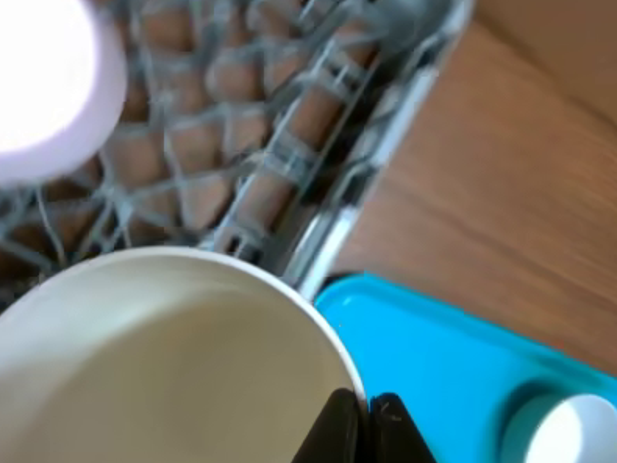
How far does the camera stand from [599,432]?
1.422ft

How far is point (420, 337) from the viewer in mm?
406

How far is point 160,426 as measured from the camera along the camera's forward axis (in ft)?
0.427

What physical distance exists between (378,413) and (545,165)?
0.428m

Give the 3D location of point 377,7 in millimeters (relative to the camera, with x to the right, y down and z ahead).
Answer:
(50, -160, 359)

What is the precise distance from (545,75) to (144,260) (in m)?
0.443

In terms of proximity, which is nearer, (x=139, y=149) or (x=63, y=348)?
(x=63, y=348)

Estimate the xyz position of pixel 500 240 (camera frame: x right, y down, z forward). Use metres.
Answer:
(0.169, 0.008, 0.431)

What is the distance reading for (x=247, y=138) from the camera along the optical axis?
36.3cm

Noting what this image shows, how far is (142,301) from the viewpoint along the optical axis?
123 millimetres

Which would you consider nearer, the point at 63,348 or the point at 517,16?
the point at 63,348

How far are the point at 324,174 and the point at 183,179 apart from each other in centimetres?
9.3

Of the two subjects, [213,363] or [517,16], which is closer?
[213,363]

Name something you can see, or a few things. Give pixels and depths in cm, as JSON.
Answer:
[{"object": "cream bowl", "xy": [146, 382], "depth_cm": 12.9}, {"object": "grey dish rack", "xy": [388, 99], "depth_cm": 31.9}]

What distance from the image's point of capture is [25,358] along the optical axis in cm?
11.2

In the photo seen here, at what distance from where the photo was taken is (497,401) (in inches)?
16.85

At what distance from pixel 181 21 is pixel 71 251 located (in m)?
0.164

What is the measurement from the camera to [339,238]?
0.916ft
